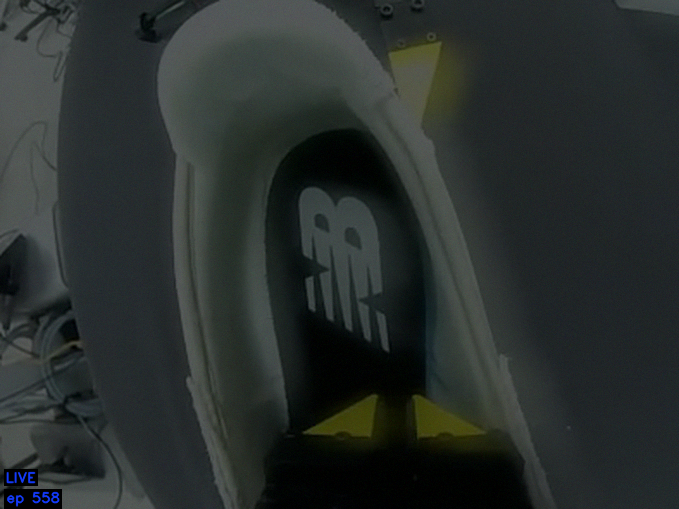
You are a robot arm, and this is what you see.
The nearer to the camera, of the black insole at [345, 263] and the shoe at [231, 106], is the shoe.
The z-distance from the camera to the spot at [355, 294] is 0.13 m.
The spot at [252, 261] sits 0.12 m from the camera.
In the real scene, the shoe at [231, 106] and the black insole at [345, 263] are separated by 0.07 m, point to point.
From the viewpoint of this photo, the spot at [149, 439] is 0.18 m away.
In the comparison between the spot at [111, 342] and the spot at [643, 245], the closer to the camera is the spot at [643, 245].
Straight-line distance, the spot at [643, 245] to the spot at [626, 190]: 0.03 m.
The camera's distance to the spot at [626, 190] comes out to 0.15 m.
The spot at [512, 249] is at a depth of 0.16 m.
